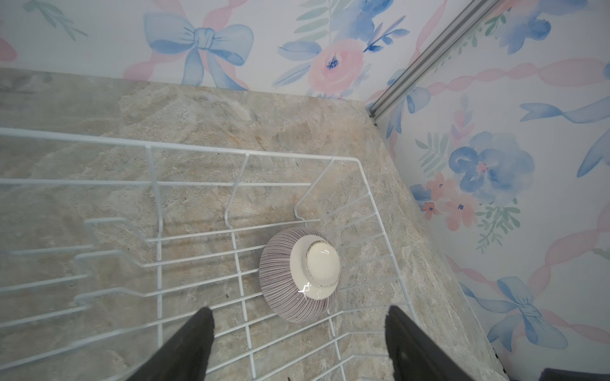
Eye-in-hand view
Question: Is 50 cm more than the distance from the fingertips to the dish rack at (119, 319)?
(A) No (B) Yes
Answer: B

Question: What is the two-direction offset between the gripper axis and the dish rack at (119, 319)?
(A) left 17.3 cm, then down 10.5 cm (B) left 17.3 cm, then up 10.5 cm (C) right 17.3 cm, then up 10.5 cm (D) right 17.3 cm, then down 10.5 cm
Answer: A

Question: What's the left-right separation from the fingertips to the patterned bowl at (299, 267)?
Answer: Right 0.2 cm.

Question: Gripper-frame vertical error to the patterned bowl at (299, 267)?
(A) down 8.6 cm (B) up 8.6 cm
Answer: A

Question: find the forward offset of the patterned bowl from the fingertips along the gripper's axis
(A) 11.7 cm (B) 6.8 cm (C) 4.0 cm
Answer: A

